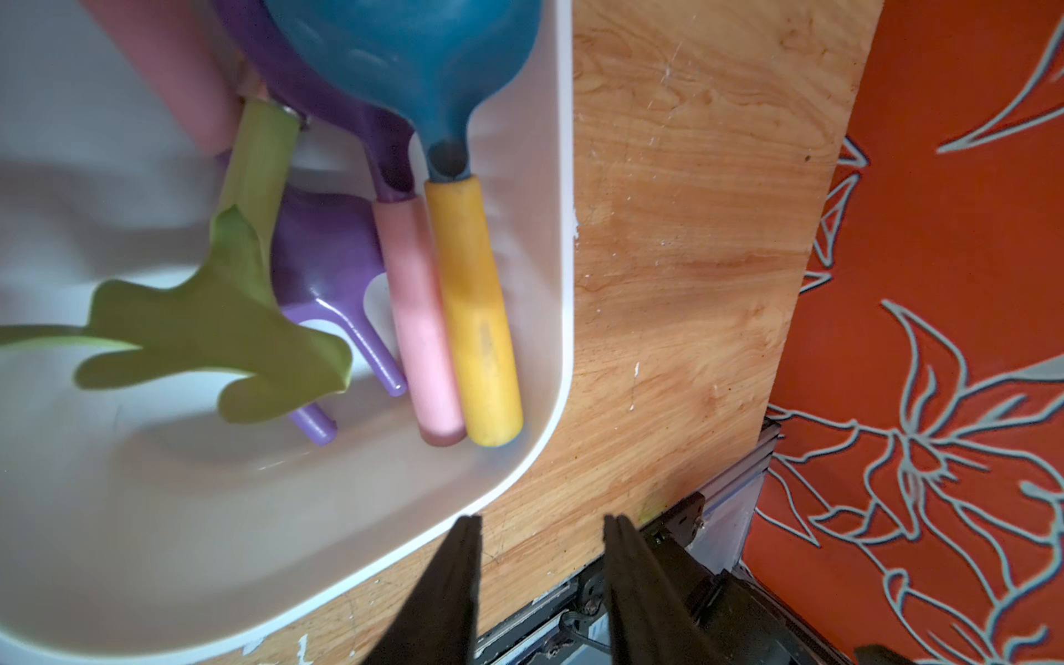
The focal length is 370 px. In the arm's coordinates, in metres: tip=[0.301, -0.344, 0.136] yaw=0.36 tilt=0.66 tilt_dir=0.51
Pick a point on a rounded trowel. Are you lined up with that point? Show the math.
Rounded trowel: at (415, 62)
Where the gripper would land if it went straight down: (421, 392)
Error right in the picture ≈ 0.001 m
Error up in the picture ≈ 0.105 m
Picture right, in the arm's axes = (cos(yaw), sin(yaw)) = (cos(0.36), sin(0.36)) = (0.936, 0.352)
Picture up, in the arm's axes = (-sin(yaw), cos(yaw)) = (-0.352, 0.936)
Move = error right * picture right + error up * picture up = 0.001 * (0.936, 0.352) + 0.105 * (-0.352, 0.936) = (-0.036, 0.099) m
New position = tip + move = (0.301, -0.344) + (-0.036, 0.099) = (0.265, -0.245) m
Distance to move = sqrt((-0.036)^2 + 0.099^2) = 0.105 m
Lined up (within 0.02 m)? 0.105 >= 0.02, so no
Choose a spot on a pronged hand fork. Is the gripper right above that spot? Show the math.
Pronged hand fork: at (322, 253)
Where the gripper would land if it went straight down: (421, 392)
Error right in the picture ≈ -0.024 m
Error up in the picture ≈ 0.057 m
Picture right, in the arm's axes = (cos(yaw), sin(yaw)) = (cos(0.36), sin(0.36)) = (0.936, 0.352)
Picture up, in the arm's axes = (-sin(yaw), cos(yaw)) = (-0.352, 0.936)
Move = error right * picture right + error up * picture up = -0.024 * (0.936, 0.352) + 0.057 * (-0.352, 0.936) = (-0.043, 0.045) m
New position = tip + move = (0.301, -0.344) + (-0.043, 0.045) = (0.258, -0.299) m
Distance to move = sqrt((-0.043)^2 + 0.045^2) = 0.062 m
Lined up (within 0.02 m)? 0.062 >= 0.02, so no
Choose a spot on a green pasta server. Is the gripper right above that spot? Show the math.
Green pasta server: at (218, 339)
Where the gripper would land if it went straight down: (421, 392)
Error right in the picture ≈ -0.055 m
Error up in the picture ≈ 0.043 m
Picture right, in the arm's axes = (cos(yaw), sin(yaw)) = (cos(0.36), sin(0.36)) = (0.936, 0.352)
Picture up, in the arm's axes = (-sin(yaw), cos(yaw)) = (-0.352, 0.936)
Move = error right * picture right + error up * picture up = -0.055 * (0.936, 0.352) + 0.043 * (-0.352, 0.936) = (-0.067, 0.021) m
New position = tip + move = (0.301, -0.344) + (-0.067, 0.021) = (0.234, -0.323) m
Distance to move = sqrt((-0.067)^2 + 0.021^2) = 0.070 m
Lined up (within 0.02 m)? 0.070 >= 0.02, so no
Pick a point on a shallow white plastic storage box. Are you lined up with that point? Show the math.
Shallow white plastic storage box: at (173, 546)
Where the gripper would land if it went straight down: (421, 392)
Error right in the picture ≈ -0.085 m
Error up in the picture ≈ -0.027 m
Picture right, in the arm's axes = (cos(yaw), sin(yaw)) = (cos(0.36), sin(0.36)) = (0.936, 0.352)
Picture up, in the arm's axes = (-sin(yaw), cos(yaw)) = (-0.352, 0.936)
Move = error right * picture right + error up * picture up = -0.085 * (0.936, 0.352) + (-0.027) * (-0.352, 0.936) = (-0.070, -0.055) m
New position = tip + move = (0.301, -0.344) + (-0.070, -0.055) = (0.231, -0.399) m
Distance to move = sqrt((-0.070)^2 + (-0.055)^2) = 0.089 m
Lined up (within 0.02 m)? 0.089 >= 0.02, so no
